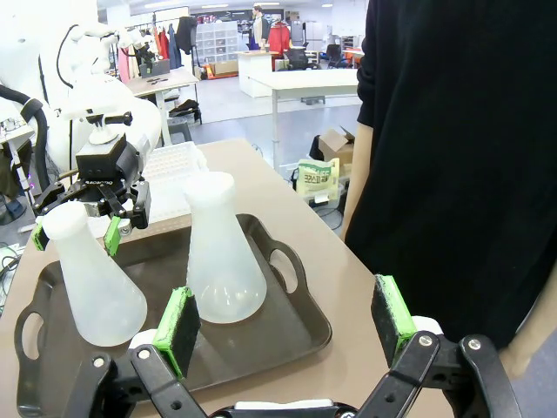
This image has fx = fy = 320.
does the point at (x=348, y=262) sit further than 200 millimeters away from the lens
Yes.
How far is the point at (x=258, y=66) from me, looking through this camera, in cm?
~517.1 centimeters.
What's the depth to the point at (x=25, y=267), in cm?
~45.2 centimeters.
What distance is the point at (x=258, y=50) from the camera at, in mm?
~5509 millimeters.
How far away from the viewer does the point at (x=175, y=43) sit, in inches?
~137.5 inches.
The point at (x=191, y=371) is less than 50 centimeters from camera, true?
Yes.
